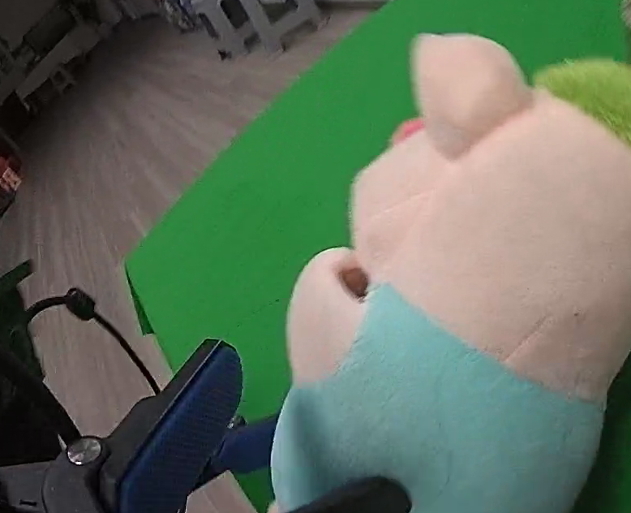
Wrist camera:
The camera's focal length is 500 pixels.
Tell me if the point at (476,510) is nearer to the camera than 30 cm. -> yes
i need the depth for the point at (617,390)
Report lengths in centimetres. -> That's 17.9 cm.
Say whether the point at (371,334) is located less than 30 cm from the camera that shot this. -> yes
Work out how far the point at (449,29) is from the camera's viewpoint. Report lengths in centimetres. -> Estimated at 42.0 cm.
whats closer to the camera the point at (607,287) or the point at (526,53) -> The closer one is the point at (607,287).
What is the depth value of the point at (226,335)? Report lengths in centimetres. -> Its depth is about 35.6 cm.
